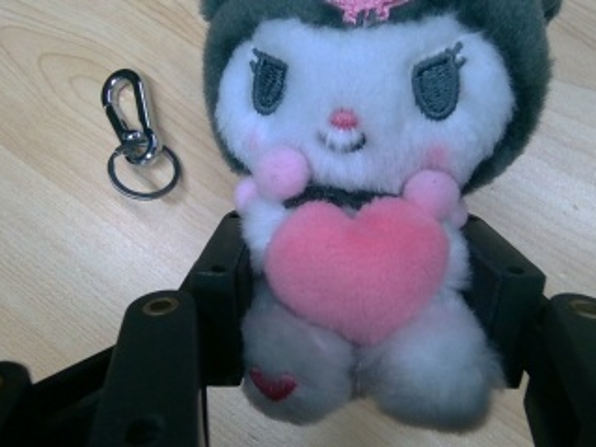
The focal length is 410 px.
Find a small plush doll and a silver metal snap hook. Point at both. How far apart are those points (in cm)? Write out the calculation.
Small plush doll: at (375, 95), depth ≈ 7.3 cm
Silver metal snap hook: at (142, 146), depth ≈ 17.9 cm
Gap in the image plane ≈ 8.8 cm
Depth gap = 17.9 - 7.3 = 10.6 cm
Straight-line distance = sqrt(gap in the image plane^2 + depth gap^2) = sqrt(8.8^2 + 10.6^2) = 13.8 cm
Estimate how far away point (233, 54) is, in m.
0.078
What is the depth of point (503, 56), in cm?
7.3
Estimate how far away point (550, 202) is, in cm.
16.4
